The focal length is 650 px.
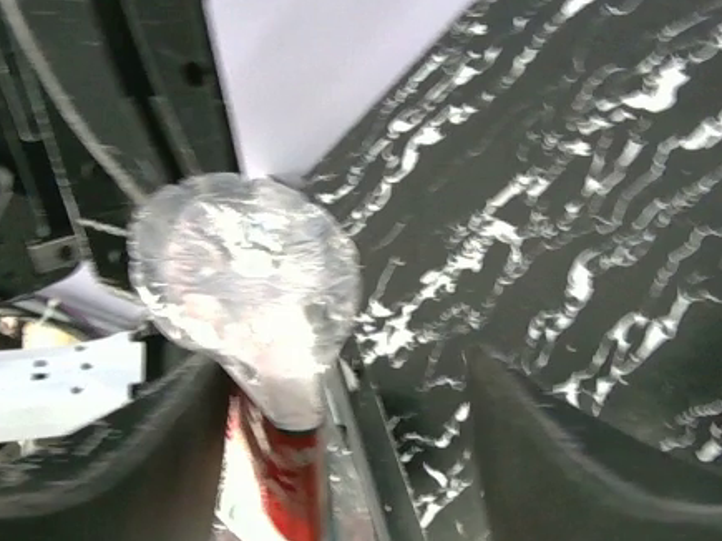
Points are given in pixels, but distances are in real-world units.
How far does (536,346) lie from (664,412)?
9.1 cm

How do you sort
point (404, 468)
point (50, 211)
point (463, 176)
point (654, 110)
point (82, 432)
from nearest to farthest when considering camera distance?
point (82, 432)
point (50, 211)
point (654, 110)
point (404, 468)
point (463, 176)

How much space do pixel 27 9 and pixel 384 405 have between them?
14.88 inches

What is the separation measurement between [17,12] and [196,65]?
0.048m

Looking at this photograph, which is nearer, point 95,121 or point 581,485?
point 581,485

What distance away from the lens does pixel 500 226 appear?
18.85 inches

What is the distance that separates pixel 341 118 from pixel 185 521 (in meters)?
0.616

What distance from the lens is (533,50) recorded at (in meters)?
0.526

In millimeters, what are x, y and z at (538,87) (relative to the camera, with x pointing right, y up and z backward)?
(138, 143, -506)

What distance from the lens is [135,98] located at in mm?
184

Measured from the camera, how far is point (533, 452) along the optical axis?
9.1 centimetres

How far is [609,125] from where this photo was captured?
0.445 m

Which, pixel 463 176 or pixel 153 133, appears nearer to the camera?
pixel 153 133

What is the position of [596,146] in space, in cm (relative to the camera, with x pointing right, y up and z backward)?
(16.2, 8.5, -44.6)

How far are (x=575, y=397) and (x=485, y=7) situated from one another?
37.5 cm

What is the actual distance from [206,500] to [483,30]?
0.547 m

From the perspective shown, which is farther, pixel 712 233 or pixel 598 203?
pixel 598 203

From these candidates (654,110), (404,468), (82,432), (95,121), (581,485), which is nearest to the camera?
(581,485)

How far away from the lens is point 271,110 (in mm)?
685

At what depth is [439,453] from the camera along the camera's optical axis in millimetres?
441

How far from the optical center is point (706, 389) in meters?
0.338

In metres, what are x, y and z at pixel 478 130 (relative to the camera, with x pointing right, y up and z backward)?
(0.097, 0.115, -0.534)

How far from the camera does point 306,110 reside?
2.272 ft
